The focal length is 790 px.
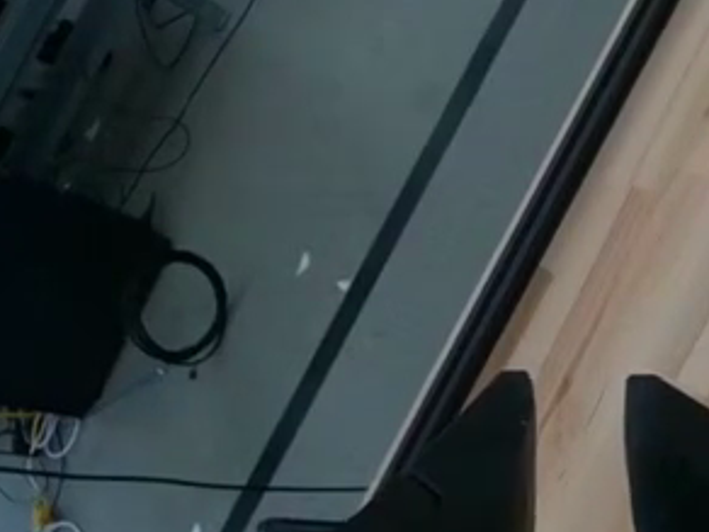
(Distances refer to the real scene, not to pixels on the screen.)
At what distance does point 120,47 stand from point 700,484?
11.320 feet

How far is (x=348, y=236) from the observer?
203.0 cm

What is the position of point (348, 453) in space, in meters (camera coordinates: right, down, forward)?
(-0.007, 0.422, 1.803)

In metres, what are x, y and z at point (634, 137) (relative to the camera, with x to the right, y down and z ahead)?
(0.195, -0.090, 0.525)

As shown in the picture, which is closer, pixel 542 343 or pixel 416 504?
pixel 416 504

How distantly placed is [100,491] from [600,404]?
216.0 cm

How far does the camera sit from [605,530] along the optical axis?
0.449 meters

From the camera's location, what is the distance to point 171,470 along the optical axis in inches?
86.79

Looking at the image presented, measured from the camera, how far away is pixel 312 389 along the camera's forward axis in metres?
1.946

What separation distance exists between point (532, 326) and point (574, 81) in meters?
1.301

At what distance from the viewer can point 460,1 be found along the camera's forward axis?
205.1cm

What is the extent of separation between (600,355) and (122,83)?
9.645 ft

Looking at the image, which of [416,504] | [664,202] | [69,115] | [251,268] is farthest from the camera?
[69,115]

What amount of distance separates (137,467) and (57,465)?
0.402 metres

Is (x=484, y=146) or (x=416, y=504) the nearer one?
(x=416, y=504)

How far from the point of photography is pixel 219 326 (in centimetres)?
225.0

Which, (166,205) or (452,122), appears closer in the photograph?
(452,122)

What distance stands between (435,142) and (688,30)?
142.0cm

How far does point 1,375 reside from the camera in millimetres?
2314

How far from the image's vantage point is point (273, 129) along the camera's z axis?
2404 millimetres

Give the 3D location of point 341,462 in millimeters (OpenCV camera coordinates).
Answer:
(-24, 445, 1810)

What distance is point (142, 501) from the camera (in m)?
2.238

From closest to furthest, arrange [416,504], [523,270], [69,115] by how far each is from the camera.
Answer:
[416,504] < [523,270] < [69,115]
